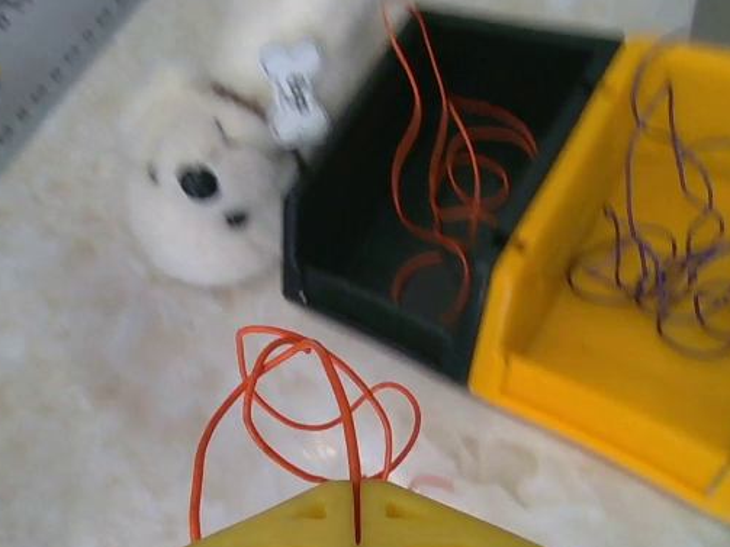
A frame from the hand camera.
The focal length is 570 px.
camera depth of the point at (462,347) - 26.6cm
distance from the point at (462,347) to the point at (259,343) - 14.4cm
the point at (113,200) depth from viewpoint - 46.2cm
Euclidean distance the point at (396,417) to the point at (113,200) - 30.3cm
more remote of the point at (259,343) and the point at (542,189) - the point at (259,343)
